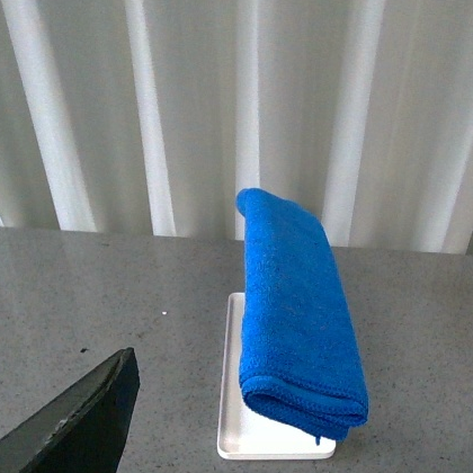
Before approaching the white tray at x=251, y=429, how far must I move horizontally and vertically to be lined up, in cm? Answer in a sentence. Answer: For the TCP to aim directly at the white tray at x=251, y=429, the required in-plane correction is 3.0 cm left and 26.6 cm down.
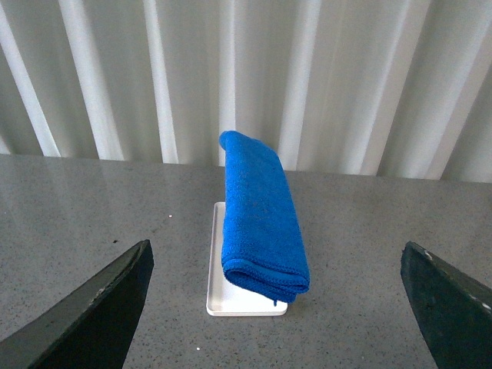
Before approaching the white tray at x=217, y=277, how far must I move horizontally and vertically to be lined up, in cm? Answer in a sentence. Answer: For the TCP to aim directly at the white tray at x=217, y=277, the required in-plane correction is 5.0 cm left and 26.5 cm down.
